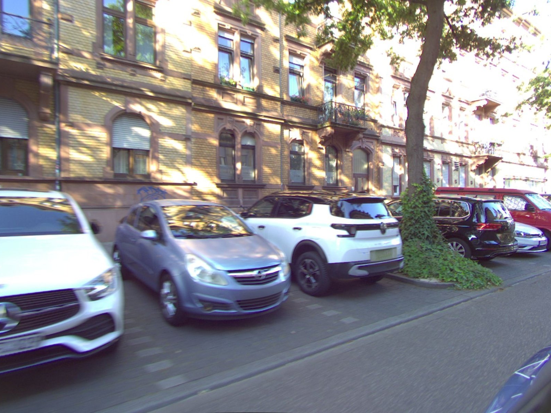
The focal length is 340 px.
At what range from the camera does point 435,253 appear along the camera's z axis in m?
7.05

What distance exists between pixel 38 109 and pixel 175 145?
3969mm

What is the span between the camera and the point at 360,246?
5282mm

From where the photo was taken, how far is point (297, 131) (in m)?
14.8

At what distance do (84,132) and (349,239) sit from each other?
8.31m

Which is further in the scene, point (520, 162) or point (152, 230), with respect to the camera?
point (520, 162)

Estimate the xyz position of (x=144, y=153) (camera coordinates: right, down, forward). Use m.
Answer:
(-4.41, -1.71, 11.15)

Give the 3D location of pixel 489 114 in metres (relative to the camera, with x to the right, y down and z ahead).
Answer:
(15.82, -6.62, 26.51)

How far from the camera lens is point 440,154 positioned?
73.3 ft

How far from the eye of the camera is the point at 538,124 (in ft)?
106

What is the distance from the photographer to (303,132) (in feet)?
49.4

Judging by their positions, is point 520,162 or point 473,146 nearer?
point 473,146

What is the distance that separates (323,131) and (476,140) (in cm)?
1550

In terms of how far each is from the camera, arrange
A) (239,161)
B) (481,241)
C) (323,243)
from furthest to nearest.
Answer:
(239,161)
(481,241)
(323,243)

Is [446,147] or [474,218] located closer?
[474,218]

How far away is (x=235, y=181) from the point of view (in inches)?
494

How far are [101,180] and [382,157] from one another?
544 inches

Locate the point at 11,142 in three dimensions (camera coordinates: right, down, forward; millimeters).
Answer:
(-7302, -1709, 8937)

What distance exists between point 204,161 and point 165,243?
7713 millimetres

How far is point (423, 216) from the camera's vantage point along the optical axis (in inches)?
300

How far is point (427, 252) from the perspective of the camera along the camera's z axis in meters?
7.19

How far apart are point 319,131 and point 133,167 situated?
8386 mm

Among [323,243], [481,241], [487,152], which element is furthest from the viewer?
[487,152]
